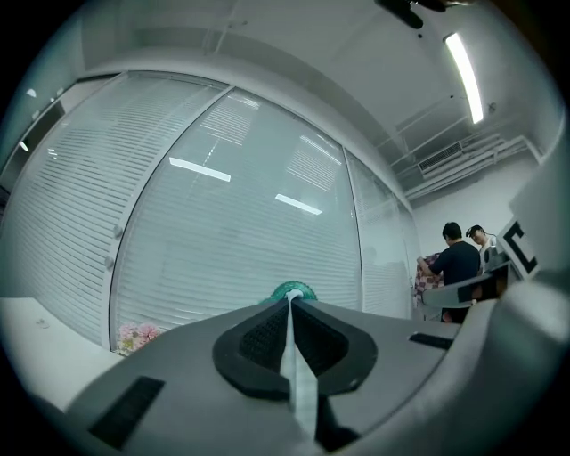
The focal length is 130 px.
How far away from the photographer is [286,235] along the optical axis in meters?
0.563

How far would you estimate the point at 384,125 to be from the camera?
152.8 cm

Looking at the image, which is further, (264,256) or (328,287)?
(328,287)

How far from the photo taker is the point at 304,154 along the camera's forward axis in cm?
80.0

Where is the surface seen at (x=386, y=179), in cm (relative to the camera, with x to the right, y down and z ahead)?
(142.7, -73.6, 160.2)

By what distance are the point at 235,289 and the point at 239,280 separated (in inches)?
1.25

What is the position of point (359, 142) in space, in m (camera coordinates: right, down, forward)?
(0.960, -1.174, 1.482)

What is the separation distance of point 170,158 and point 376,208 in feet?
4.806

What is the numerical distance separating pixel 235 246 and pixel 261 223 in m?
0.134

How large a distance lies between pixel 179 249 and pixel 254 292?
0.284 m

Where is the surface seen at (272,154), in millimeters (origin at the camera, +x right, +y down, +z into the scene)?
(-78, -414, 669)

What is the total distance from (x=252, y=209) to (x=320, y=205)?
0.379 metres

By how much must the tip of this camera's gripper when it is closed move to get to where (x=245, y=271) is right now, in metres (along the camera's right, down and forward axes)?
(-0.153, 0.087, 0.331)

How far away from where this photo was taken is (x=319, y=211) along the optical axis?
2.306 ft

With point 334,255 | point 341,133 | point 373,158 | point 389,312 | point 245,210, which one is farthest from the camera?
point 373,158

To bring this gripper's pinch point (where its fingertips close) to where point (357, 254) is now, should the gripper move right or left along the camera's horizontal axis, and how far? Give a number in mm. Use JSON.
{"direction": "right", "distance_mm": 418}

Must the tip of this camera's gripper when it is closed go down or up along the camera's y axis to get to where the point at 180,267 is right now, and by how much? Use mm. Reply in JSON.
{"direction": "down", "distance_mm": 61}

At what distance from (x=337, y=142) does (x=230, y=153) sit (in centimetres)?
105.5

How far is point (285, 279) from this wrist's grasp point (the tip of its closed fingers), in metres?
0.415

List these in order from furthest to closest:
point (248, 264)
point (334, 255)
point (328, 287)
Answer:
point (334, 255) > point (328, 287) > point (248, 264)

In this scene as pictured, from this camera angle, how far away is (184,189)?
410 mm

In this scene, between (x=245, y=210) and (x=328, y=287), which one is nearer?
(x=245, y=210)

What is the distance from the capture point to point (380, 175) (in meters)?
1.480

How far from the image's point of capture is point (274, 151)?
0.681 m

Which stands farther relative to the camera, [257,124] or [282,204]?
[257,124]

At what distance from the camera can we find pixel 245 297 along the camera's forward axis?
0.413m

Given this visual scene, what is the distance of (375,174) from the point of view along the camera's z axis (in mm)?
1375
